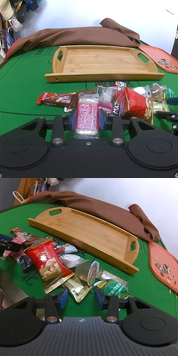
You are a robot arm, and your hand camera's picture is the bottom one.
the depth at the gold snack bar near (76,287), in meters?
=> Around 0.173 meters.
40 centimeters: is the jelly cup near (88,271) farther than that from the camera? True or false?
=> False.
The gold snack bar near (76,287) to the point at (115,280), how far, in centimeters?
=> Around 7.9 centimeters.
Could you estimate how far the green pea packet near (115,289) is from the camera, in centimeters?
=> Around 18.3 centimeters.
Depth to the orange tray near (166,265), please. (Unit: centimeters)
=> Around 35.3 centimeters.
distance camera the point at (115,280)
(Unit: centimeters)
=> Around 19.6 centimeters.
